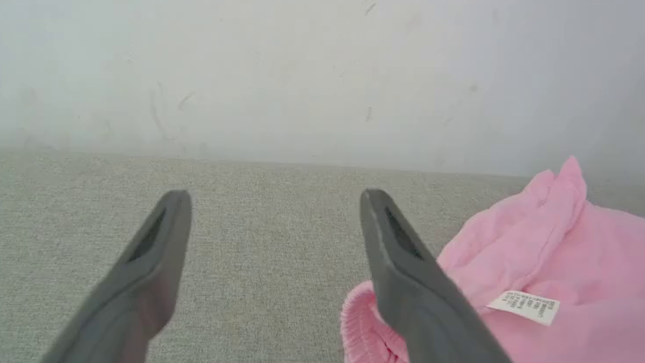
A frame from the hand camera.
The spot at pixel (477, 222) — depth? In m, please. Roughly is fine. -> 0.33 metres.
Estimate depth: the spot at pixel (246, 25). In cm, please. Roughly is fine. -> 46 centimetres.
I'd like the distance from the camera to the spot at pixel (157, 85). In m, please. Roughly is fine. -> 0.49 metres.
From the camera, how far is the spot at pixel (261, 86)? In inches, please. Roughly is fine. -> 20 inches.
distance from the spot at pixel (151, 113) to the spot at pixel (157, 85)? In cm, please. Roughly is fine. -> 4 centimetres.
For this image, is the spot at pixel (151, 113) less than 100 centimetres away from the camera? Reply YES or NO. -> YES.
